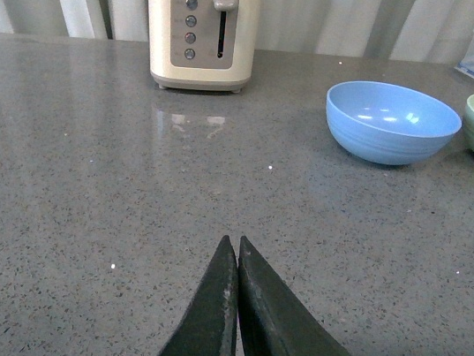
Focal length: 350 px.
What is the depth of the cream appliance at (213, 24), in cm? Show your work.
Actual size ~ 14.2 cm
Edge pixels: (149, 24), (257, 24)
Apparent size = 257 - 149 = 108 px
Distance = focal length * actual size / apparent size = 350 * 14.2 / 108 = 46.0 cm
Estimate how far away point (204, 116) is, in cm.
46.1
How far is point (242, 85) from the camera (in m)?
0.505
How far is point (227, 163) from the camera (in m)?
0.371
